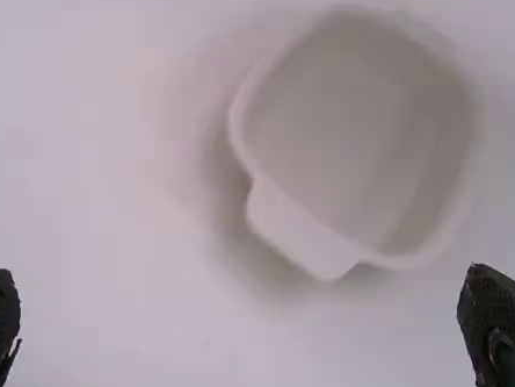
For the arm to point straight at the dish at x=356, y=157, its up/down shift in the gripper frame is 86 mm down.
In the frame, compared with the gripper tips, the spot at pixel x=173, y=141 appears higher.
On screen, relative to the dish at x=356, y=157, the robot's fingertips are lower.
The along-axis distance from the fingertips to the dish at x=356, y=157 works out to 205 mm.
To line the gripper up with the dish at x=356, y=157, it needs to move 82 mm to the right.
